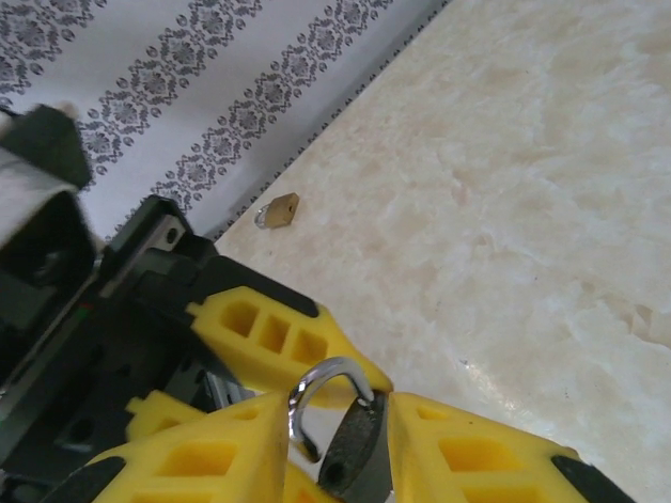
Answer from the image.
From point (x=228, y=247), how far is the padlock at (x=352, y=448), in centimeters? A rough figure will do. 54 cm.
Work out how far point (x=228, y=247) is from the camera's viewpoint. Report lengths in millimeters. 631 mm.
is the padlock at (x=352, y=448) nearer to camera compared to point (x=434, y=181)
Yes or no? Yes.
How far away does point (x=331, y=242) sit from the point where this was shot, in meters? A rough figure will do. 0.49 m.
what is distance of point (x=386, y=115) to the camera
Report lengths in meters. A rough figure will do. 0.57 m.
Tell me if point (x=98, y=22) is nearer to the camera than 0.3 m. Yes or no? No.
